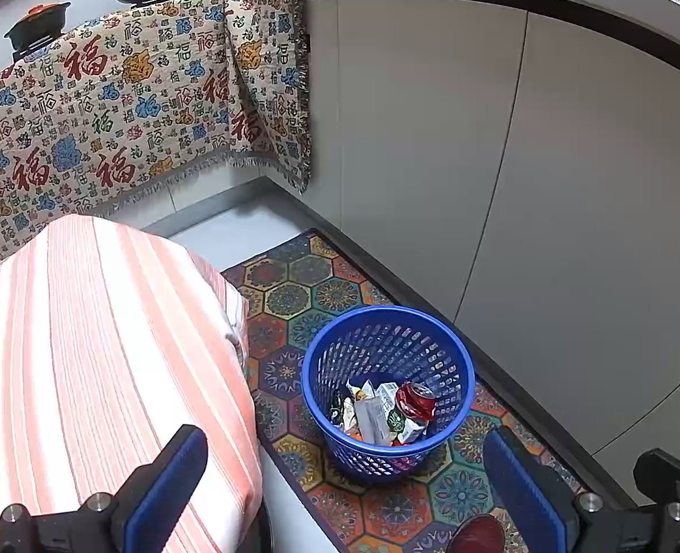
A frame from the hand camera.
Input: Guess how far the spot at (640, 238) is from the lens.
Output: about 300 mm
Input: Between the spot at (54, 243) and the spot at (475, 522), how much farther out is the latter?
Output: about 89 mm
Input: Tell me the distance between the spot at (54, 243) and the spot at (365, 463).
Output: about 540 mm
